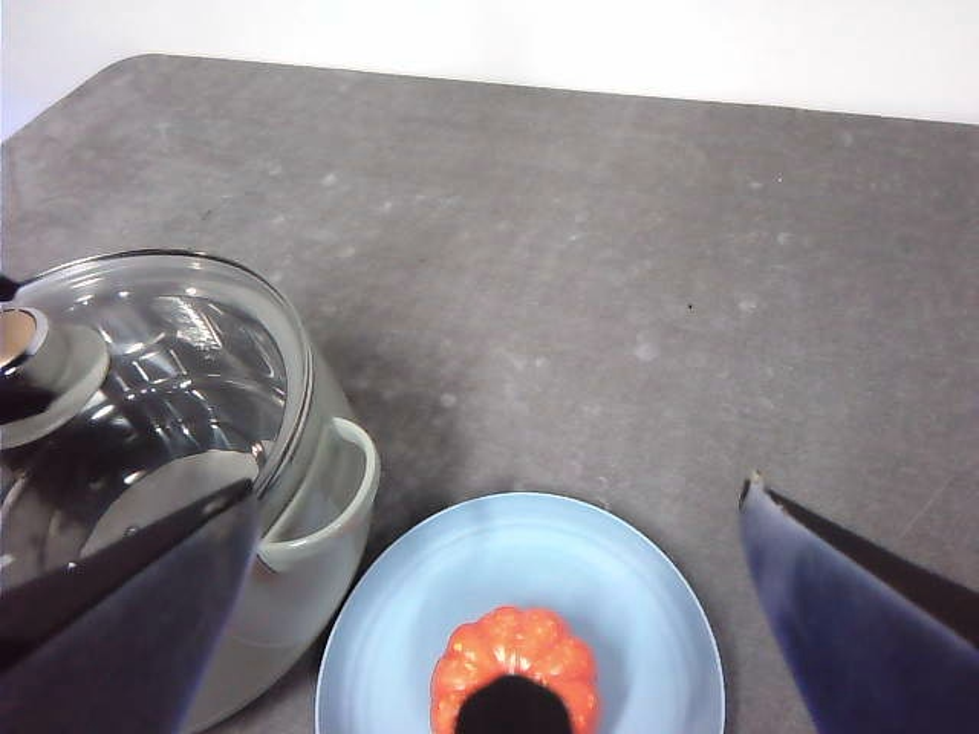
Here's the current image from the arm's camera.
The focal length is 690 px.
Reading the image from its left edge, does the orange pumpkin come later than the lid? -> yes
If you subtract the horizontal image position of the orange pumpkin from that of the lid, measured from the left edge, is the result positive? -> no
